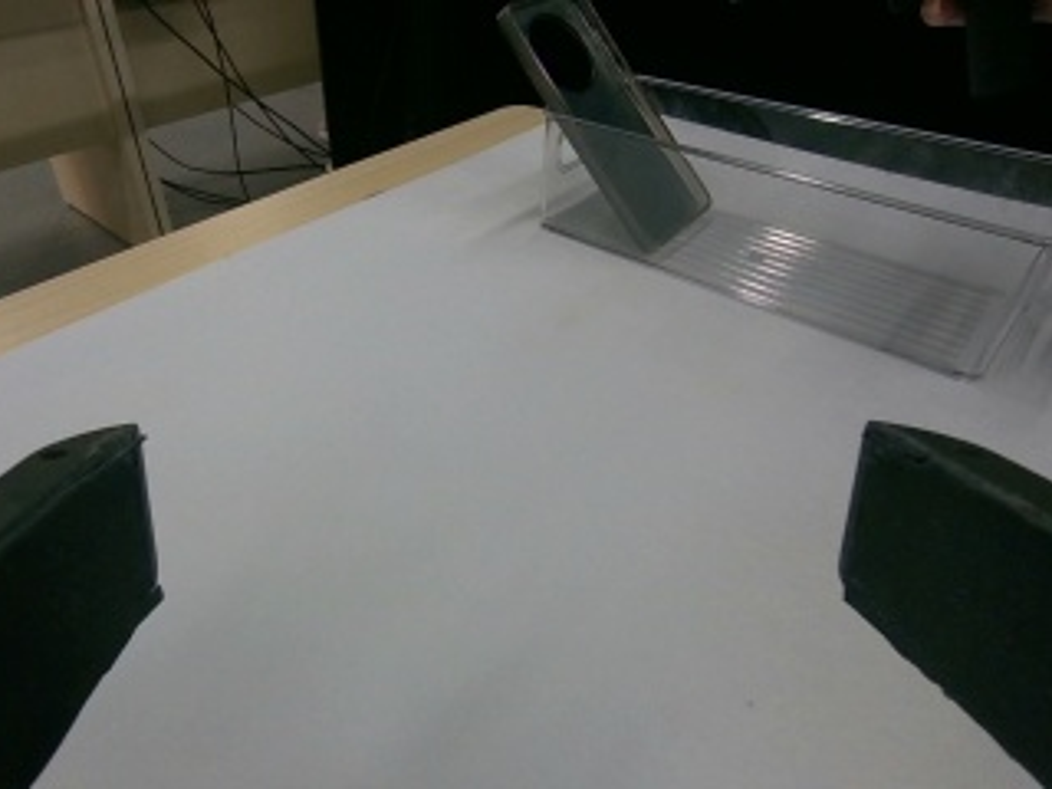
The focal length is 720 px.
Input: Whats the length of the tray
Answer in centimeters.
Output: It's about 24.6 centimetres long.
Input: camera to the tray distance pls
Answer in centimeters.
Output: Its depth is about 33.3 centimetres.
